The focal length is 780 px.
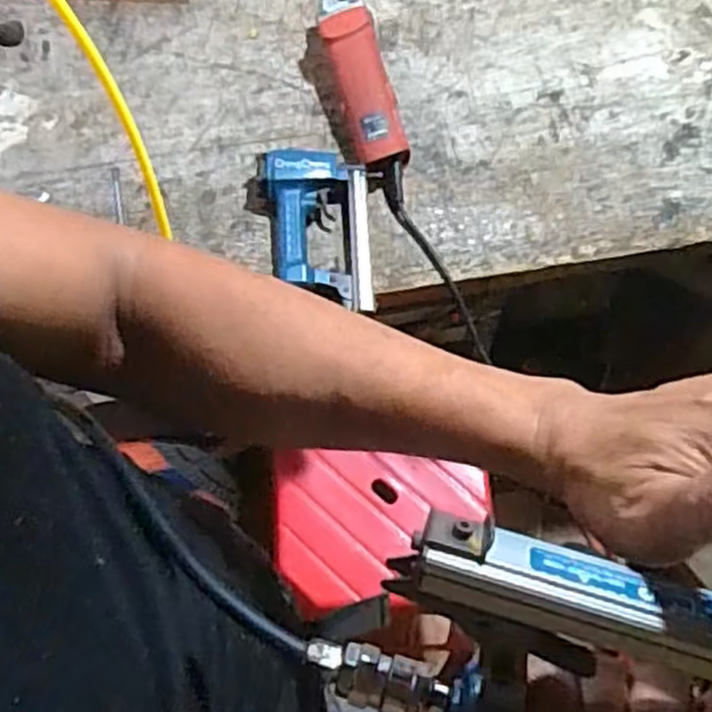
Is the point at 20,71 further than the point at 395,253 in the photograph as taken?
Yes

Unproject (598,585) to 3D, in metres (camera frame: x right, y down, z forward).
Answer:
(0.079, 0.075, 0.265)

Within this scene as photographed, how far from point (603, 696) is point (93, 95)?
0.891 metres

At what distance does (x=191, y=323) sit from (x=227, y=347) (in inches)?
0.88

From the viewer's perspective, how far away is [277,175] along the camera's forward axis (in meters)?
0.850

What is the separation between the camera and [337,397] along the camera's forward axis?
370 millimetres

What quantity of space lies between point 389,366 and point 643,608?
0.151 m

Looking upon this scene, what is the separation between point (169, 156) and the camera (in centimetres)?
90.6

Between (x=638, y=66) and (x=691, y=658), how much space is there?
2.931 ft

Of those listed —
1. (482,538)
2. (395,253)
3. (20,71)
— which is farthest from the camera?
(20,71)

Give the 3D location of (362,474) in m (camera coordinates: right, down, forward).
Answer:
(0.006, 0.151, 1.028)

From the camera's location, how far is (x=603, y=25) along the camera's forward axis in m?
1.008

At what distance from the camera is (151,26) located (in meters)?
0.989

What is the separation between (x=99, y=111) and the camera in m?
0.936

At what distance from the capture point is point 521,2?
1.018 meters

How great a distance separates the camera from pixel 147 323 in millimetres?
386

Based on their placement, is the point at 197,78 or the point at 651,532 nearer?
the point at 651,532

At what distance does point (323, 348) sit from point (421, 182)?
1.889 feet

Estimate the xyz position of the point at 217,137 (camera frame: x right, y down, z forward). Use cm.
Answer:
(-17.0, -26.8, 92.1)

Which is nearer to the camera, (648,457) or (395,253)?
(648,457)

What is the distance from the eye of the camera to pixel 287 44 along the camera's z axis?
3.218 ft

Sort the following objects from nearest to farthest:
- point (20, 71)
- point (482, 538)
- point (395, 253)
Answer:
1. point (482, 538)
2. point (395, 253)
3. point (20, 71)

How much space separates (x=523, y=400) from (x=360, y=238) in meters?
0.554
